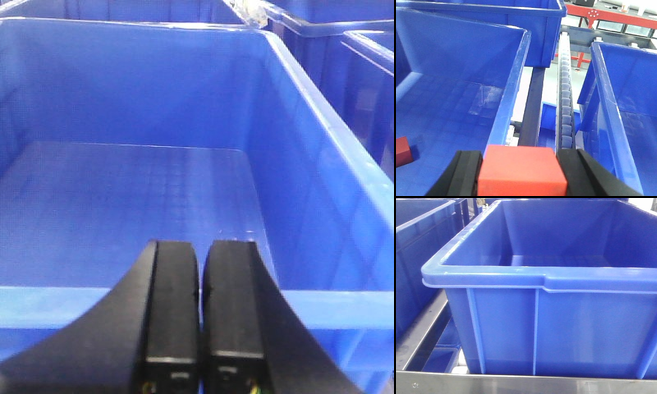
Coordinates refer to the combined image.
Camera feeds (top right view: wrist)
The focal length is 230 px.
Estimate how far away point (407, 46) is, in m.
0.600
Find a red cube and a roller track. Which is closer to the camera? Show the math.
Red cube: at (522, 182), depth ≈ 8.4 cm
Roller track: at (565, 101), depth ≈ 63.4 cm
Compare the depths: 8.4 < 63.4
Closer: red cube
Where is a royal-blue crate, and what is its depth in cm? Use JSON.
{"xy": [509, 105], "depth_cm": 31.9}
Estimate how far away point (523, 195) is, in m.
0.085
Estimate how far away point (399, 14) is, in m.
0.553
